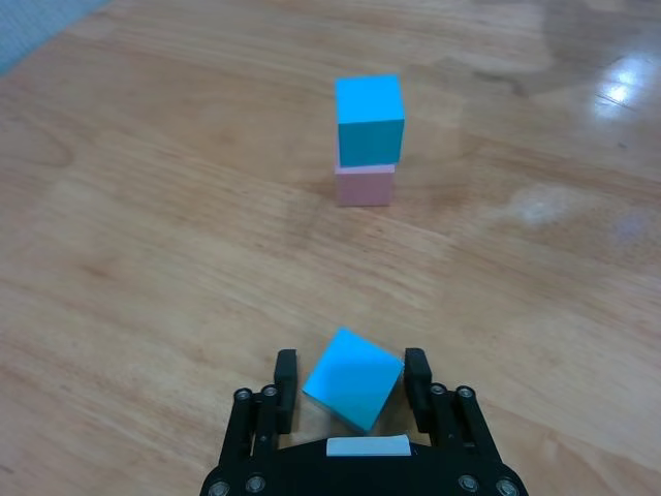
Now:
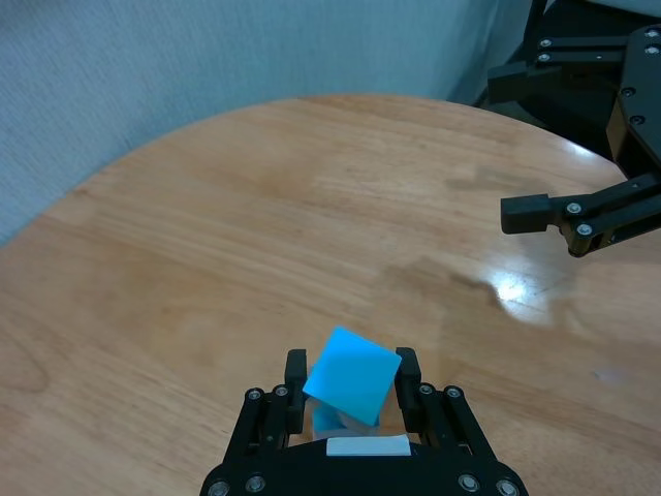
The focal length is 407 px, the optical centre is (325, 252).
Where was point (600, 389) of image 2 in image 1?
[626, 157]
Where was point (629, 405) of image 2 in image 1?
[656, 169]
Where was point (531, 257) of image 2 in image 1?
[558, 56]
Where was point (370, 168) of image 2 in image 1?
out of view
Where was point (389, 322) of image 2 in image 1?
[411, 107]
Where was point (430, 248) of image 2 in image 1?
[453, 50]
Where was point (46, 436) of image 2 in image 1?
[71, 199]
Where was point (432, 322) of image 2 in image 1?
[454, 107]
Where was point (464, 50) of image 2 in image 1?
out of view
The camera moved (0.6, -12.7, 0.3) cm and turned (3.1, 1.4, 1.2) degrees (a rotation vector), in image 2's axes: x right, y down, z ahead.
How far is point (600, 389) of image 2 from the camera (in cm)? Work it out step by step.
Same point in image 1: (626, 157)
Lens distortion: small
With the camera's turn undone = (626, 157) rotated by (-3.1, -1.4, -1.2) degrees = (606, 175)
Disparity in y = 175 − 389 = -214 px
Pixels from centre = 175 − 252 = -77 px
Depth = (focal length × move down − pixels from centre × move ahead) / disparity = (407 × (-12.7) − (-77) × 0.3) / (-214) = (-5168.9 − (-23.1)) / (-214) = -5145.8 / (-214) = 24.0 cm
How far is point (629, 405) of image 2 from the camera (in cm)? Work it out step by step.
Same point in image 1: (656, 169)
Lens distortion: small
With the camera's turn undone = (656, 169) rotated by (-3.1, -1.4, -1.2) degrees = (635, 186)
Disparity in y = 186 − 405 = -219 px
Pixels from centre = 186 − 252 = -66 px
Depth = (focal length × move down − pixels from centre × move ahead) / disparity = (407 × (-12.7) − (-66) × 0.3) / (-219) = (-5168.9 − (-19.8)) / (-219) = -5149.1 / (-219) = 23.5 cm
